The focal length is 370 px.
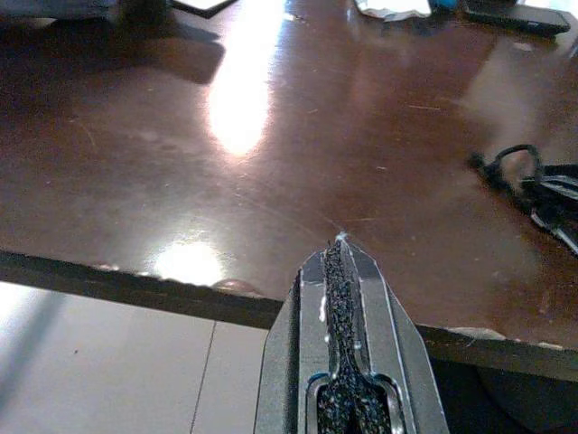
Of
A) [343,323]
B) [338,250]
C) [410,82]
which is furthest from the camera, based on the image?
[410,82]

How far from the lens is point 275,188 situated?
25.4cm

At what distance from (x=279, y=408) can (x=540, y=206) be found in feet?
0.966

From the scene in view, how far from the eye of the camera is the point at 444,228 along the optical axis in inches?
9.96

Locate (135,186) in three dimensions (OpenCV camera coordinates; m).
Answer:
(-0.101, -0.018, 0.236)

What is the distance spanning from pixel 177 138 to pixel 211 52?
5.89 inches

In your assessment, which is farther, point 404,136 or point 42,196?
point 404,136

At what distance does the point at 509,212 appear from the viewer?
27.4 centimetres

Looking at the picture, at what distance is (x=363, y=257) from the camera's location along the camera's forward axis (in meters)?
0.093

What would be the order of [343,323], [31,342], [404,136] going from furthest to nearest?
1. [31,342]
2. [404,136]
3. [343,323]

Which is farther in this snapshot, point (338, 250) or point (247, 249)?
point (247, 249)

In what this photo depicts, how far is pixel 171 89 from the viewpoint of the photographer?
0.319 meters

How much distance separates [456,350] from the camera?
0.209 m

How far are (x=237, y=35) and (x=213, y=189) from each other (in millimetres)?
252

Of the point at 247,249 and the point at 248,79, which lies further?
the point at 248,79

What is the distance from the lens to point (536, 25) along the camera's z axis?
0.570m

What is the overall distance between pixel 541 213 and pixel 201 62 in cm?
32.5

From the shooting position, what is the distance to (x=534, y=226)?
268 mm

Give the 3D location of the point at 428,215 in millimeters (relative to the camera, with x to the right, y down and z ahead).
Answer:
(97, 1, 259)

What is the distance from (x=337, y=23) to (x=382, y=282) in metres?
0.483

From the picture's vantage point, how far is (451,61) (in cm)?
45.6

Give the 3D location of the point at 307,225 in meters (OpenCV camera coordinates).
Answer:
(0.010, 0.007, 0.236)

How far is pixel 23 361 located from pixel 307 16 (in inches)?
34.98
